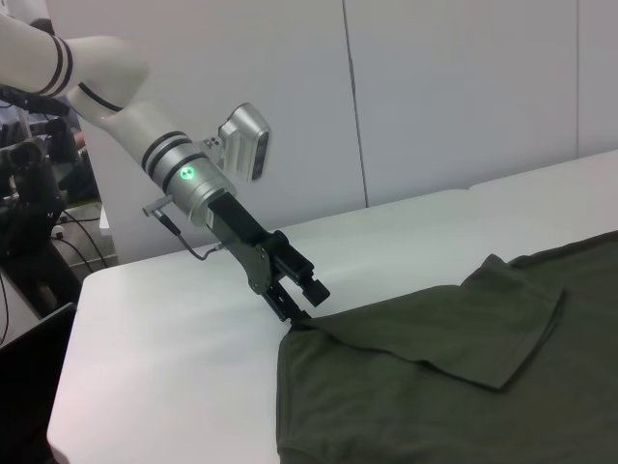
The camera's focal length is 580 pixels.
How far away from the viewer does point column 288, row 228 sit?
90.5 centimetres
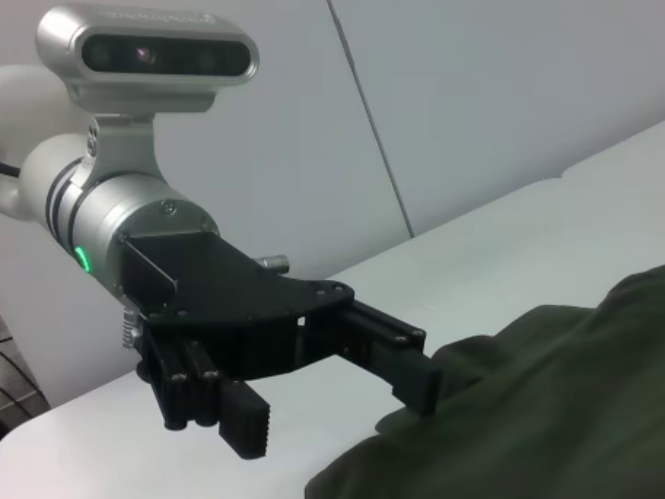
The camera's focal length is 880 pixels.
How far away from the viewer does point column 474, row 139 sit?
92.0 centimetres
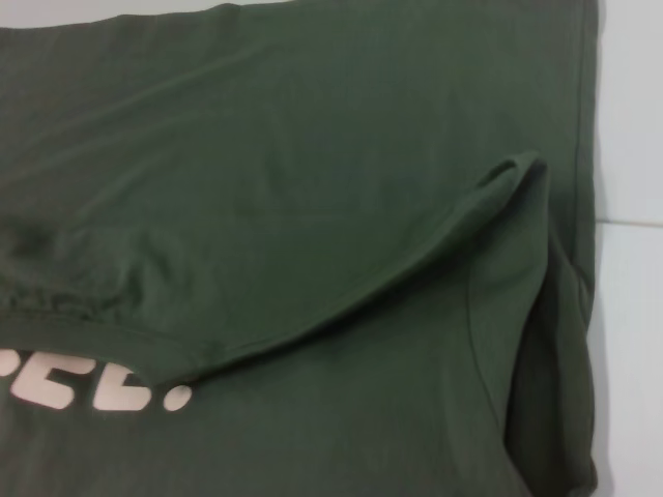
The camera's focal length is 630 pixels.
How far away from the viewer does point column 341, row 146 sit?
39.4 centimetres
